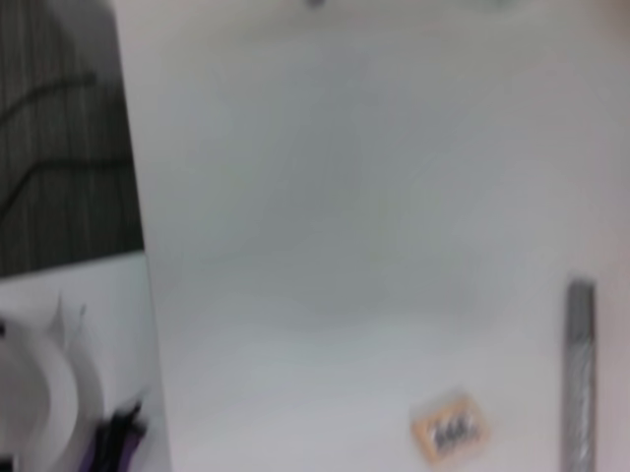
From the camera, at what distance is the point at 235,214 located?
345mm

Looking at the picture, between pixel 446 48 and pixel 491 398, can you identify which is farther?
pixel 446 48

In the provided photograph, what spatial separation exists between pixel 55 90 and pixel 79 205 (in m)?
0.30

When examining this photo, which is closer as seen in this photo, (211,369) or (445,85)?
(211,369)

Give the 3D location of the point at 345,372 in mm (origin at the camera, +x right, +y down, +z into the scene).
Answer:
(12, 71, 313)

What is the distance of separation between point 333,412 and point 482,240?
0.13 m

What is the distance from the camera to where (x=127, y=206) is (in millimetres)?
1193

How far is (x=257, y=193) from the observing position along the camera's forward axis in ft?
1.15

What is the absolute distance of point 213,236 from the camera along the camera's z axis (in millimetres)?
341

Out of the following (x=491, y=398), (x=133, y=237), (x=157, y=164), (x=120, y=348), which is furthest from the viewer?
(x=133, y=237)

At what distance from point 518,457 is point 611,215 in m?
0.14

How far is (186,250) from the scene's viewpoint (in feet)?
1.11

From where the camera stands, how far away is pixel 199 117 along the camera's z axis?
372 millimetres

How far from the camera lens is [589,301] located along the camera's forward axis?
0.31m

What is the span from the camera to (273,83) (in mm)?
379

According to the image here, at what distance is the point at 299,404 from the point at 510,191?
17.0cm

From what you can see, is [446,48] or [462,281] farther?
[446,48]

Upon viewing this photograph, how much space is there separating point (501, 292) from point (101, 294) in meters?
0.60

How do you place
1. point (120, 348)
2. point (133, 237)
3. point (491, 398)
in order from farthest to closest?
point (133, 237) > point (120, 348) > point (491, 398)

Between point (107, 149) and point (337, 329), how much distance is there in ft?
3.49

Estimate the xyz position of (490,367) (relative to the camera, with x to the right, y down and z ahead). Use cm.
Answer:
(8.8, 6.8, 31.2)

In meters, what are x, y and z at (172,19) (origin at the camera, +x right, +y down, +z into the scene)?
(-0.099, -0.146, 0.401)

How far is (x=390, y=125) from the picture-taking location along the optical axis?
0.37 meters
